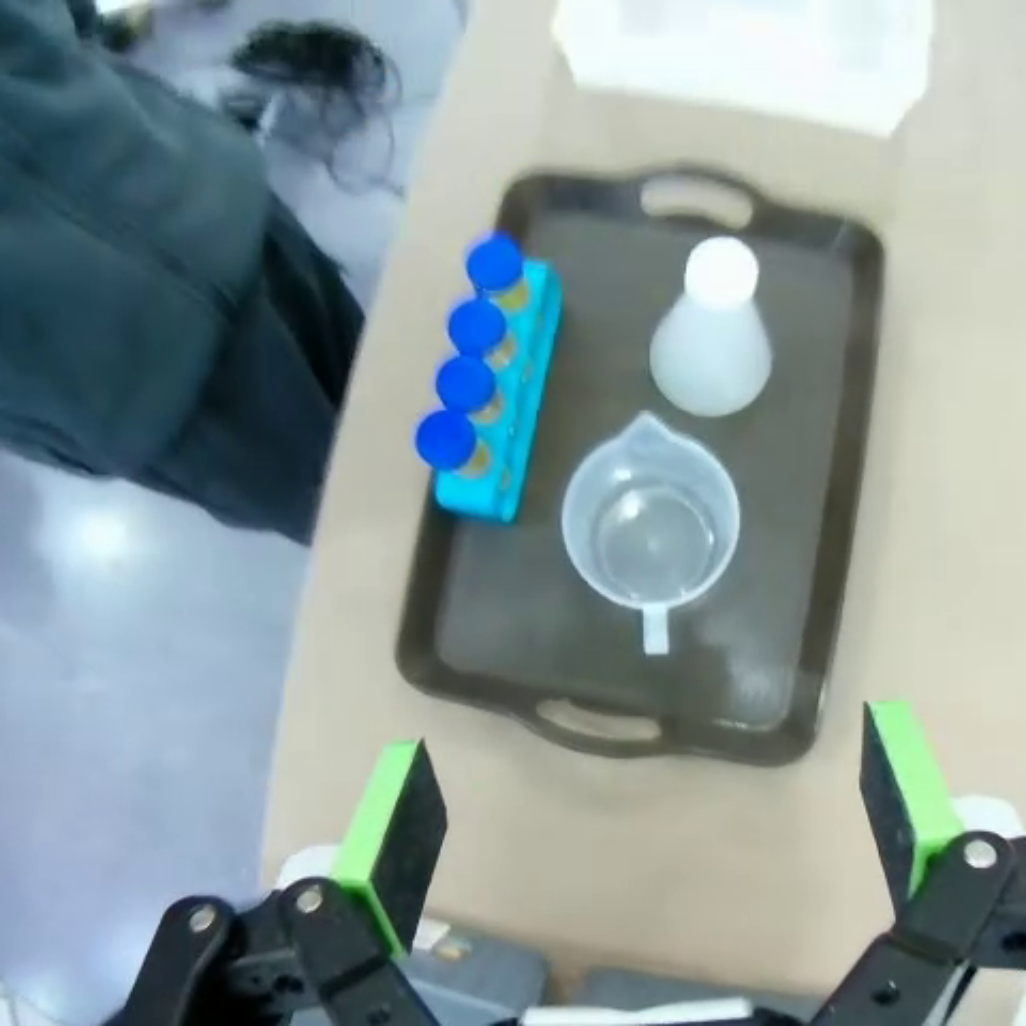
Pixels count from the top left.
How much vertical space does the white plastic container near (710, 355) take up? Its top is 5.9 inches up.
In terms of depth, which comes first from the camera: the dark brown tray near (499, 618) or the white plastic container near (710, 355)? The white plastic container is nearer.
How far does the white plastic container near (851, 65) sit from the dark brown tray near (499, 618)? Roughly 21.4 inches.
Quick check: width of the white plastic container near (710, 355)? Close to 2.6 inches.
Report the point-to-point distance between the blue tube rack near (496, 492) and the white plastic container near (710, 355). approx 6.3 inches
